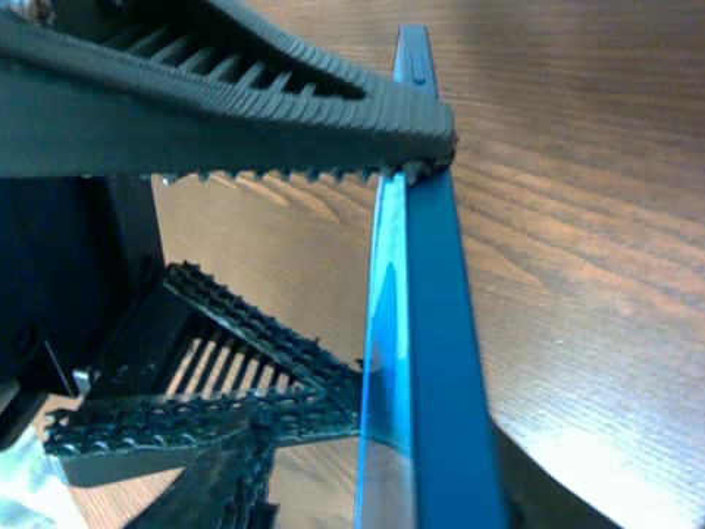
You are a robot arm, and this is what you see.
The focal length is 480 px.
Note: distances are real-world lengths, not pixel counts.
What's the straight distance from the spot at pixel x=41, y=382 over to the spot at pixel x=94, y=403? About 1.4 cm.
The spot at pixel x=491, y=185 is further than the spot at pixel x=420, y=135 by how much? About 22.5 cm.
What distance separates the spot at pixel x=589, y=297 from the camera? About 25.2 cm.
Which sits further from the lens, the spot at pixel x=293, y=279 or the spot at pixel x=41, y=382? The spot at pixel x=293, y=279.
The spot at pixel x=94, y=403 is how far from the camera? About 11.5 cm.
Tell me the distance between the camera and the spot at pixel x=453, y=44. About 32.5 cm.
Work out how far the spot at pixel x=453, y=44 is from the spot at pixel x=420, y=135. About 29.2 cm.
